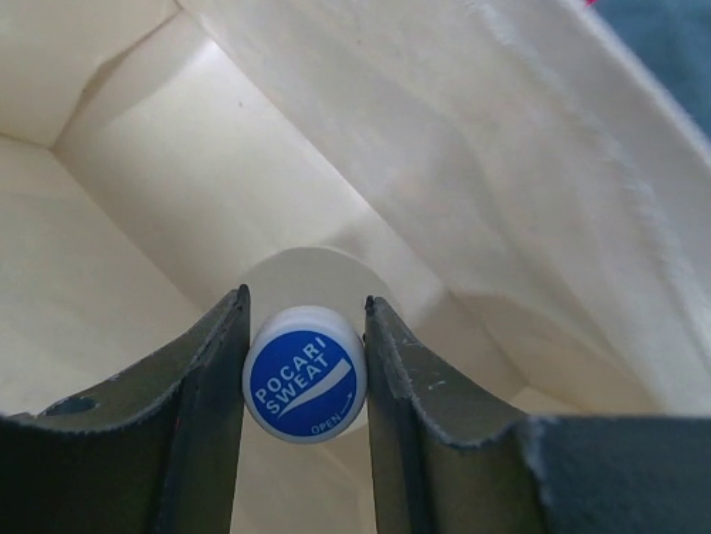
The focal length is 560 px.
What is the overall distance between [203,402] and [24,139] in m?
0.28

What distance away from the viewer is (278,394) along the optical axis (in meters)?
0.13

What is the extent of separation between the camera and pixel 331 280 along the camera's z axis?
0.33 metres

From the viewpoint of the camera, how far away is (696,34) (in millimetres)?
287

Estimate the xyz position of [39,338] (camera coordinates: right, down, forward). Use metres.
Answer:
(-0.108, 0.025, 0.186)

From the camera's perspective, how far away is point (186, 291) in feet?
1.08

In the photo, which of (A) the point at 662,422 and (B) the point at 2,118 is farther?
(B) the point at 2,118

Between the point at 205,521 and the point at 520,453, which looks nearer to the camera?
the point at 520,453

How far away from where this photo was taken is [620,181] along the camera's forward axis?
11.8cm

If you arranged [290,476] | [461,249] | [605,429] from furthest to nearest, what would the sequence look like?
1. [461,249]
2. [290,476]
3. [605,429]

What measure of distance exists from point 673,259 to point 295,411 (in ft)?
0.29

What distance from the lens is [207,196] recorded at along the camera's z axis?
33.2 cm

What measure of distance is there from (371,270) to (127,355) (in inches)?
6.15

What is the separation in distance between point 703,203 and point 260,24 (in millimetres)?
191

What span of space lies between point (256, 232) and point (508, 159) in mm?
203

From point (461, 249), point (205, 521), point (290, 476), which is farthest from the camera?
point (461, 249)

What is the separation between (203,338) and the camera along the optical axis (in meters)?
0.11

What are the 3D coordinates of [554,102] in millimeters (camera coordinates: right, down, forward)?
(43, -35, 119)

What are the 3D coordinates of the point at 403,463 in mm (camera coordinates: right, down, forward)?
(6, 25, 71)

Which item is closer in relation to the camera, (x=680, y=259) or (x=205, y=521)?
(x=205, y=521)

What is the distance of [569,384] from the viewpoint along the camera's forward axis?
0.928ft

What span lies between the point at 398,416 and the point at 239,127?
0.942 feet

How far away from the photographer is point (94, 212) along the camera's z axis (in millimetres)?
317
